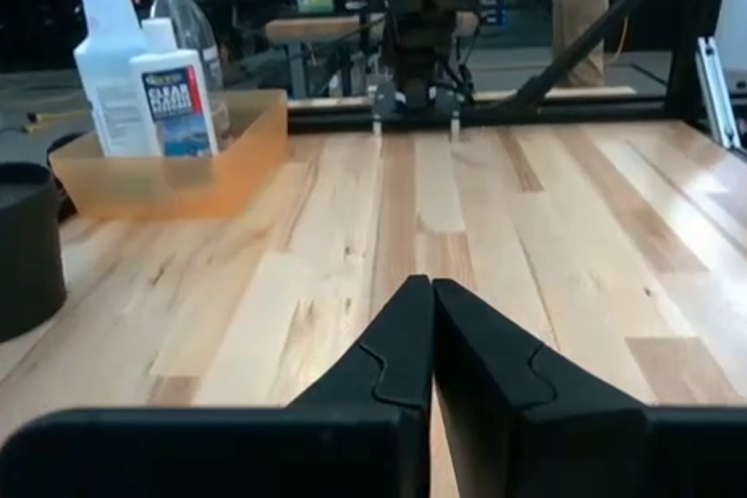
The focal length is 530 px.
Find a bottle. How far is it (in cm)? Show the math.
Location: (168, 78)
Endpoints: (138, 95), (205, 82)
Span in pixels = √((205 − 138)² + (95 − 82)²) = 68 px
True span ≈ 6.3 cm
Distance = focal length × true span ÷ span in pixels = 530 × 6.3 ÷ 68 = 49.1 cm
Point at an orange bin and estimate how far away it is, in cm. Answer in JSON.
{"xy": [159, 188], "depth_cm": 50.7}
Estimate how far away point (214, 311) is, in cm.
38.2
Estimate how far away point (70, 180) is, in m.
0.509
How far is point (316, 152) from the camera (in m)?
0.677
